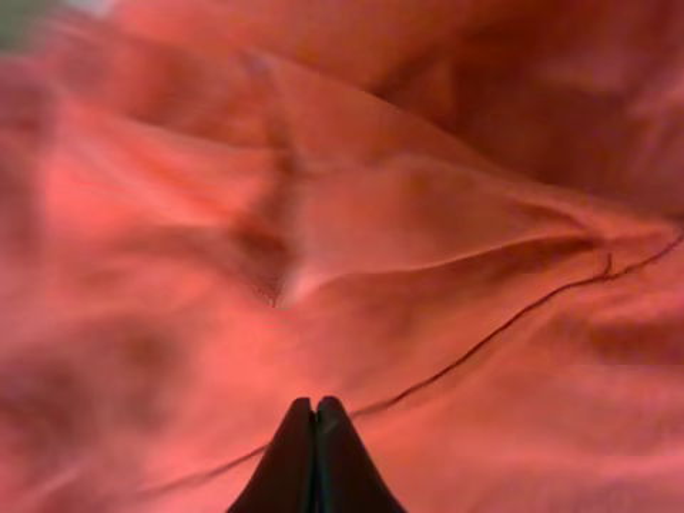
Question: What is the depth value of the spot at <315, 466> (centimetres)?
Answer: about 6.7 centimetres

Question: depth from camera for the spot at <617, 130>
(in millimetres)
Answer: about 135 millimetres

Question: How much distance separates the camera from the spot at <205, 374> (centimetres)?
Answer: about 15.6 centimetres

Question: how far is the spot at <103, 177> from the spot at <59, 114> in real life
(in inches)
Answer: about 1.1 inches

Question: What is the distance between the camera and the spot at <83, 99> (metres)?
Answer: about 0.153 metres

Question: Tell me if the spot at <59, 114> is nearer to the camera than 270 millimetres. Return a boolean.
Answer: true

